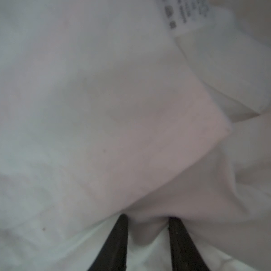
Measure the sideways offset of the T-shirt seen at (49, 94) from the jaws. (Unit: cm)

5.1 left

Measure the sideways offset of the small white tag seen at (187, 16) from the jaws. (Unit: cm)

2.2 right

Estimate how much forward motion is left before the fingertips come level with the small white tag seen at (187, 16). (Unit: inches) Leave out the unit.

1.2

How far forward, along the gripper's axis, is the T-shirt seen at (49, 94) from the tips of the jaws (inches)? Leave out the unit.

0.8

